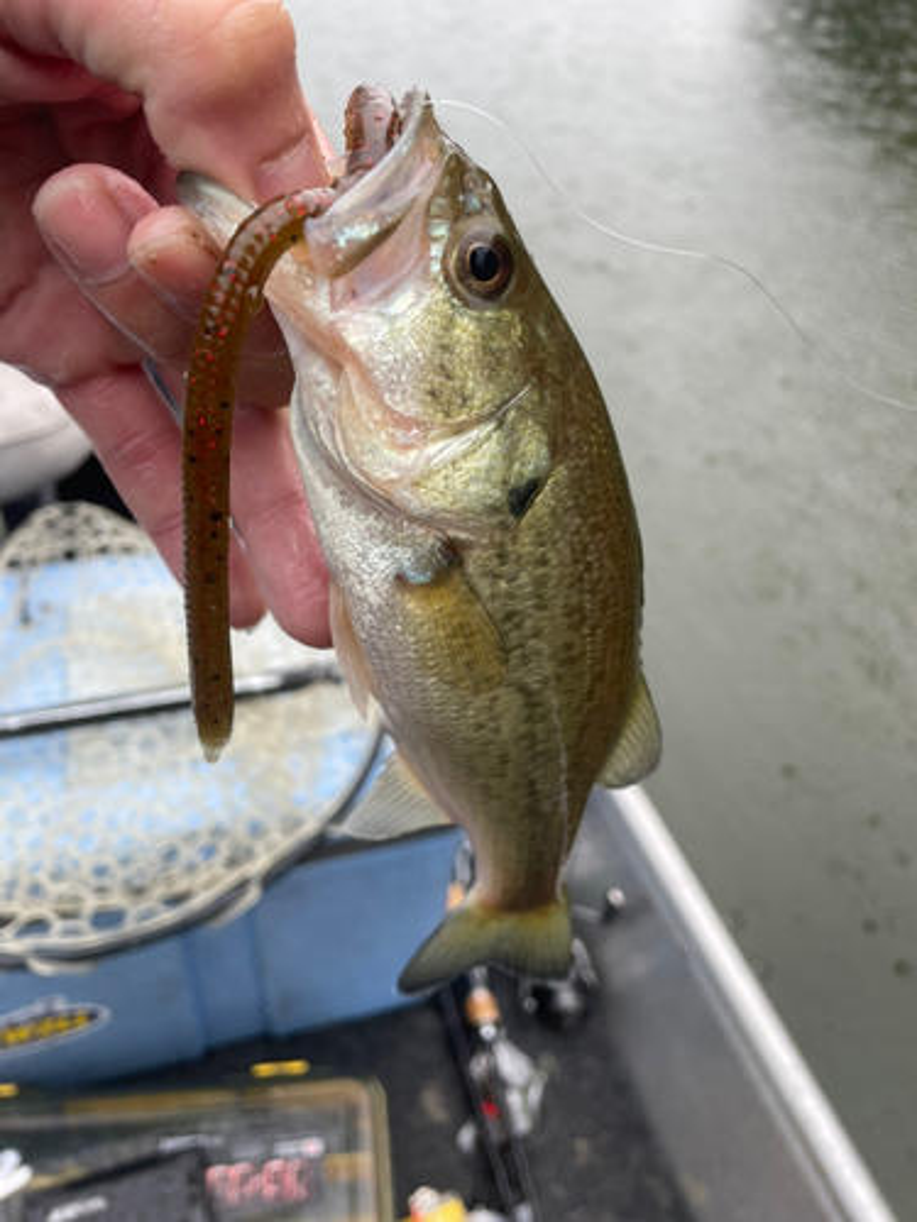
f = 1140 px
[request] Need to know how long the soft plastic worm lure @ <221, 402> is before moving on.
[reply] The overall length of the soft plastic worm lure @ <221, 402> works out to 0.120 metres.
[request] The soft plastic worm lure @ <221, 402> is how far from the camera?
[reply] In camera coordinates, the soft plastic worm lure @ <221, 402> has a depth of 0.200 metres.
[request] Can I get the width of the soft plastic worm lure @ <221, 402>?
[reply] The soft plastic worm lure @ <221, 402> is roughly 0.008 metres across.
